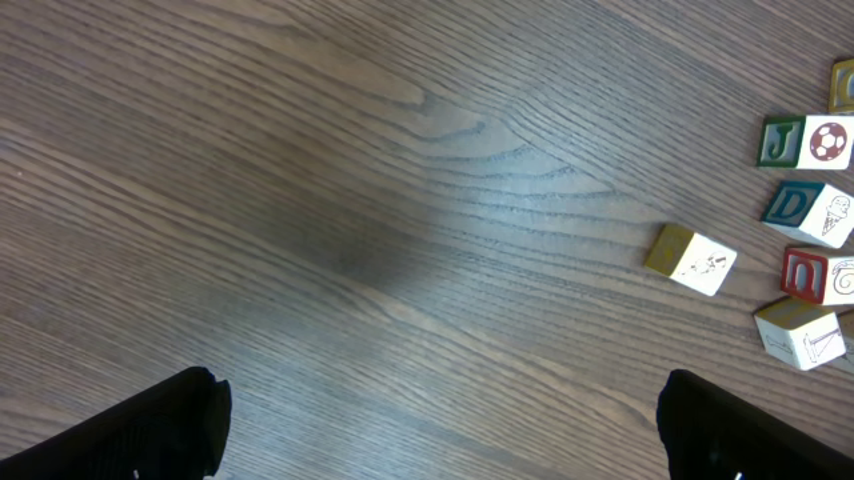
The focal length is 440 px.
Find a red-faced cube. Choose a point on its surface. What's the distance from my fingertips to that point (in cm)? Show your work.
Where the fingertips would meet: pixel (424, 394), depth ≈ 9.5 cm
Red-faced cube: pixel (817, 268), depth ≈ 26.5 cm
Ahead = object depth - fingertip depth = 26.5 - 9.5 = 17.0 cm
Right of the fingertips ≈ 24.1 cm
Down from the fingertips ≈ -1.7 cm
Distance = sqrt(ahead^2 + right^2 + down^2) = sqrt(17.0^2 + 24.1^2 + (-1.7)^2) = 29.5 cm
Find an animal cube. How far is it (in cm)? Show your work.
Location: (689, 258)
Edges: (679, 282), (701, 236)
Apparent size = sqrt((701 - 679)^2 + (282 - 236)^2) = 51 px
Actual size ≈ 2.9 cm
Distance from the camera = focal length * actual size / apparent size = 440 * 2.9 / 51 = 25.0 cm
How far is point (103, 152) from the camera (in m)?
0.250
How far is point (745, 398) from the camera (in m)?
0.305
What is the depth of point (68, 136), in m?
0.247
